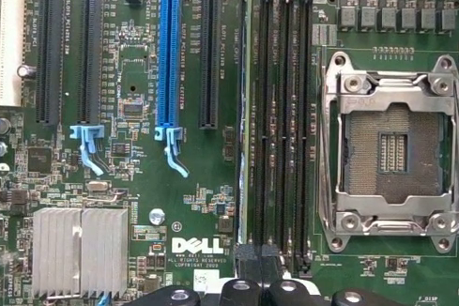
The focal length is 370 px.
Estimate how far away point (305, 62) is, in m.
0.19
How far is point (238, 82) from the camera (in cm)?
19.0
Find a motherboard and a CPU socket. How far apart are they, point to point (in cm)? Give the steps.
Motherboard: at (192, 79), depth ≈ 19.2 cm
CPU socket: at (392, 179), depth ≈ 19.0 cm
Offset across the image ≈ 11.6 cm
Depth offset = 19.2 - 19.0 = 0.2 cm
Distance = sqrt(offset across the image^2 + depth offset^2) = sqrt(11.6^2 + 0.2^2) = 11.6 cm
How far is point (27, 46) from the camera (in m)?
0.19
